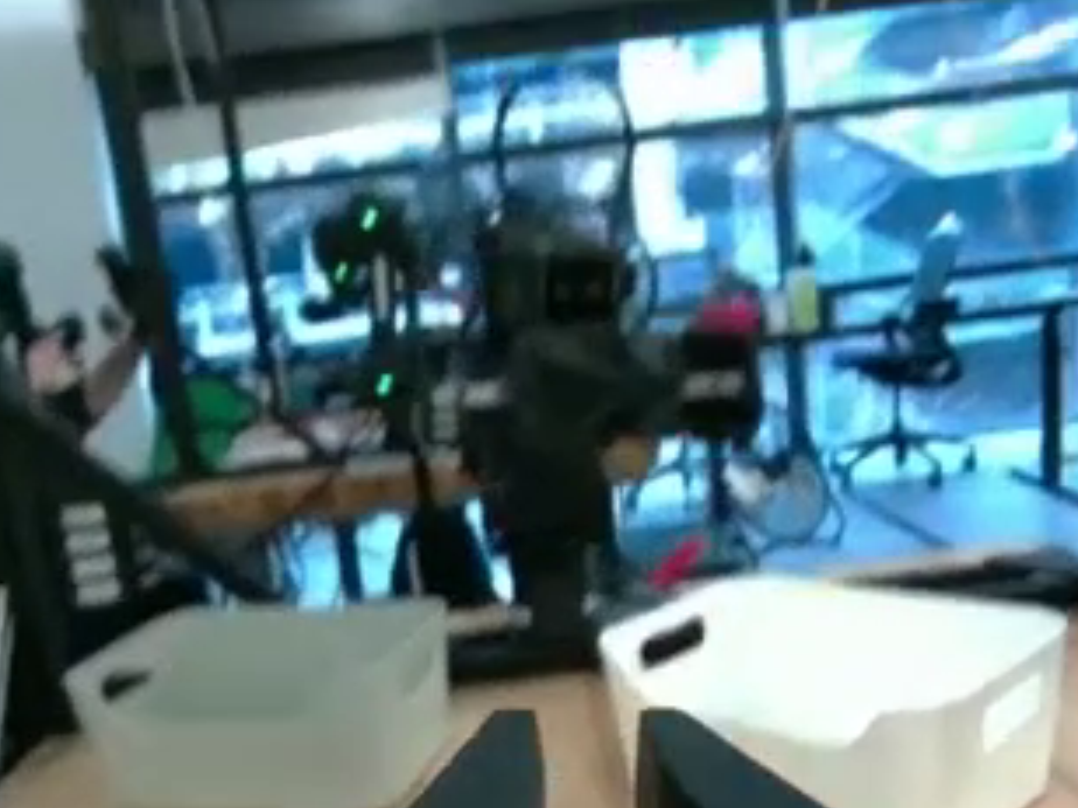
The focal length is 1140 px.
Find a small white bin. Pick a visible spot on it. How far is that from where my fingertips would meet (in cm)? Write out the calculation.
Where the fingertips would meet: at (611, 771), depth ≈ 10.9 cm
Small white bin: at (922, 760), depth ≈ 45.8 cm
Ahead = object depth − fingertip depth = 45.8 − 10.9 = 34.9 cm
Right of the fingertips ≈ 15.9 cm
Down from the fingertips ≈ 5.5 cm
Distance = √(ahead² + right² + down²) = √(34.9² + 15.9² + 5.5²) = 38.7 cm
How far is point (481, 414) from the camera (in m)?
0.601
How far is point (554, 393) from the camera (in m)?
0.585
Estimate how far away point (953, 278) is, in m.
4.454
